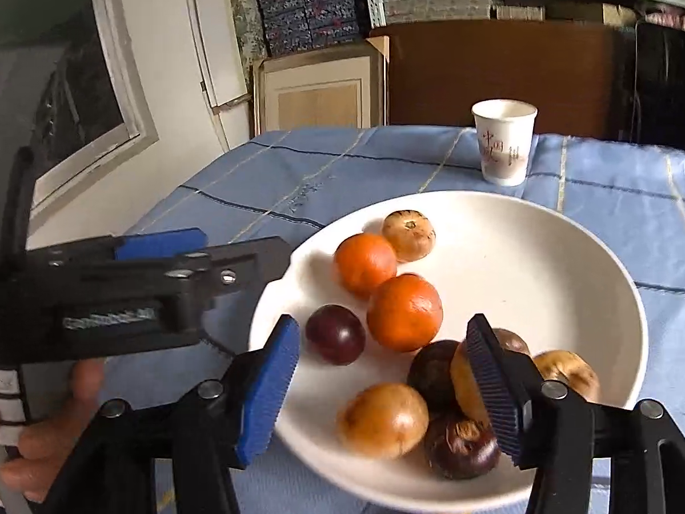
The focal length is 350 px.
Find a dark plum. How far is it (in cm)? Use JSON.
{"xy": [335, 334], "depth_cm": 20.0}
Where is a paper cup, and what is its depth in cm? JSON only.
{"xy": [504, 141], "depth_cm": 35.2}
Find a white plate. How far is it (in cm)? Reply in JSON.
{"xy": [583, 243], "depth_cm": 24.1}
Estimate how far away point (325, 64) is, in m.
1.25
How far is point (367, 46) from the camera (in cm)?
116.7
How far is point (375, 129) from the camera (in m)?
0.56
